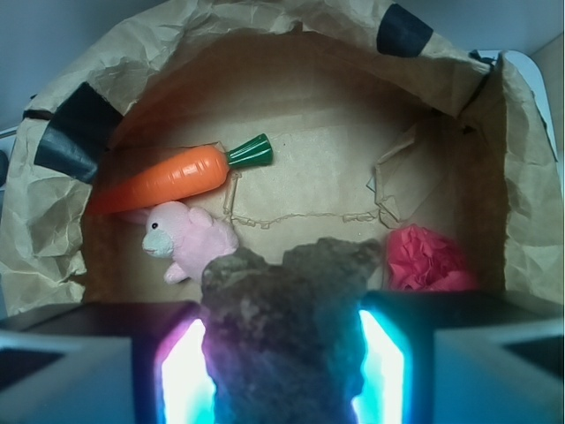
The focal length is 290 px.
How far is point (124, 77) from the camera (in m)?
0.124
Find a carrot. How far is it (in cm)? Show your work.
Position in the image: (197, 171)
Edge pixels: (172, 158), (184, 197)
Size in the image = sqrt((184 - 172)^2 + (197 - 158)^2) = 41 px
Physical size ≈ 2.6 cm
Distance = focal length * physical size / size in the image = 290 * 2.6 / 41 = 18.4 cm
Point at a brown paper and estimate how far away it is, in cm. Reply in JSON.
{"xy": [359, 109], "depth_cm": 19.8}
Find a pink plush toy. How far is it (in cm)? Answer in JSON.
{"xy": [183, 233], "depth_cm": 17.9}
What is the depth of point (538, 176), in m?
0.097
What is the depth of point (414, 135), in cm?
19.3
